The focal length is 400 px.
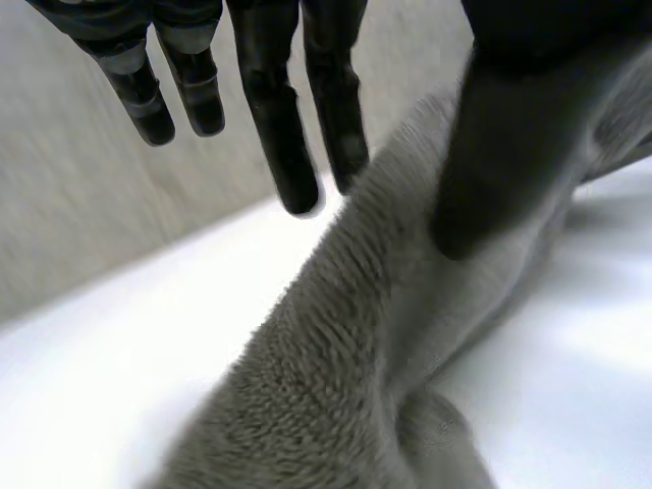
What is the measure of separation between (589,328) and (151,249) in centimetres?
62.5

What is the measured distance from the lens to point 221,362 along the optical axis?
1.193 feet

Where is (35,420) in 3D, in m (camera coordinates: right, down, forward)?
(-0.258, 0.152, 0.350)

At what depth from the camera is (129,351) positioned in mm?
417

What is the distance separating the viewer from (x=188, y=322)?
44.6cm

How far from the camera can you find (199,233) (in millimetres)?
721

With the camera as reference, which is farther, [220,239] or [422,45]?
[422,45]

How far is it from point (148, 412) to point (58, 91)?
1.598 ft

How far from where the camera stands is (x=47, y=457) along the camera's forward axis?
0.990 ft

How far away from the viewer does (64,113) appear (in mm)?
570

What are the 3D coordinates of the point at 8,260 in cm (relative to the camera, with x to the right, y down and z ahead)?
(-44.4, 1.7, 55.3)

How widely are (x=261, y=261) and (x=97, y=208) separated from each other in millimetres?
284

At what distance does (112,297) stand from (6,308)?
0.150 m

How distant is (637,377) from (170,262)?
0.586 metres

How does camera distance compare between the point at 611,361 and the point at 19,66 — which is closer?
the point at 611,361

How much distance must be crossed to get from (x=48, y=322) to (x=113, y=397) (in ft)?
0.885

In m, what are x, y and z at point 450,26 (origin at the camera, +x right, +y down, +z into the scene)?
(0.341, -0.610, 1.094)

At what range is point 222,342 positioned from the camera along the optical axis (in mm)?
394

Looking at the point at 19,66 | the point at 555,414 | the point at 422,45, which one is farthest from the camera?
the point at 422,45

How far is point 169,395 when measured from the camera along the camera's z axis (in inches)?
13.26

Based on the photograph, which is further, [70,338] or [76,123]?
[76,123]

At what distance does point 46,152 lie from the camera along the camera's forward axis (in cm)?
56.2

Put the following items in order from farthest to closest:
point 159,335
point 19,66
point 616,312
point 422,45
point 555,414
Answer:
1. point 422,45
2. point 19,66
3. point 159,335
4. point 616,312
5. point 555,414
